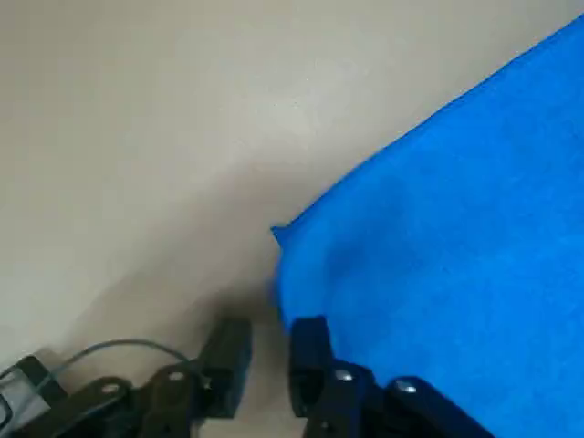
> I want to know how far the point at (422, 243) is from the camera. Roughly is fine.
214 mm
> How far would I have to move to get from the point at (470, 216) to the point at (136, 328) in a straight line? Roughly is fine.
221 mm
> Determine whether the point at (277, 269) is located at a distance greater than 500 mm from the camera.
no
> How far back from the lens is the point at (136, 328)? Roughly is fine.
226 mm
> Checking: how far is the point at (457, 112) from my camera right now? Roughly is fine.
205 mm
> Range to the point at (307, 63)? Roughly is fine.
204 mm
> Is the point at (142, 171) more than 500 mm from where the picture was taken?
no
> What is the depth value of the point at (470, 216)? Roughly is fine.
212 mm
